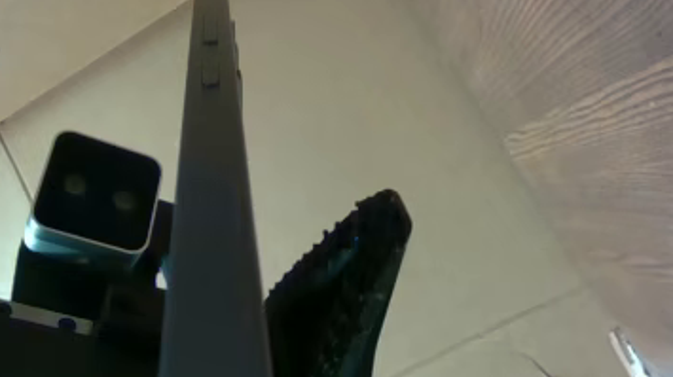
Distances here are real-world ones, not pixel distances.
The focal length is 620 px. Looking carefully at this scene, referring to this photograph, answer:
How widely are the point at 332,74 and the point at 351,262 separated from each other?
2.587 ft

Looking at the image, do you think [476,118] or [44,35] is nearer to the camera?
[44,35]

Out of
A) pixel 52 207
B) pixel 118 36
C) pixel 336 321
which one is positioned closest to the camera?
pixel 336 321

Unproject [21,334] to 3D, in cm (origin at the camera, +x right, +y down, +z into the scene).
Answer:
(-8.8, 4.1, 15.8)

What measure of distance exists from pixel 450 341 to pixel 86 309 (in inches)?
29.79

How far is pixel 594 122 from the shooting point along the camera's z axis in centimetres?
56.4

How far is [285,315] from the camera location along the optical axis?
180 millimetres

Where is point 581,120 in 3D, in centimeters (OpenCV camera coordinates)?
(21.1, -5.9, 58.7)

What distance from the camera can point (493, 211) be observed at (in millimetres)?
903

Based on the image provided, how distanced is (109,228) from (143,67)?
785 mm

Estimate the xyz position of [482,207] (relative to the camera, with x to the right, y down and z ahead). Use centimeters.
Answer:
(19.8, 2.8, 90.4)

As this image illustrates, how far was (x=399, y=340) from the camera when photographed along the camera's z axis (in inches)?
35.55

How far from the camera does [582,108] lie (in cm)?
56.9

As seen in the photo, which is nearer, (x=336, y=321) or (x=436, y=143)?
(x=336, y=321)

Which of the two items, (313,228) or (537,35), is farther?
(313,228)

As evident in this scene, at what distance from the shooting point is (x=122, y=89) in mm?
932

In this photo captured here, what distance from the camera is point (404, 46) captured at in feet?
3.01

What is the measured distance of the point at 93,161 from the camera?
216 mm

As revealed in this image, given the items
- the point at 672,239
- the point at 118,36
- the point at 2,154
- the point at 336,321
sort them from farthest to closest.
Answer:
the point at 2,154, the point at 118,36, the point at 672,239, the point at 336,321

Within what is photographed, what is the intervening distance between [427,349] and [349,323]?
785mm

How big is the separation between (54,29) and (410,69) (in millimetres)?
491

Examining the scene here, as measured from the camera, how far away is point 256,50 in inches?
36.61

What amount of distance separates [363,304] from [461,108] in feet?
2.60
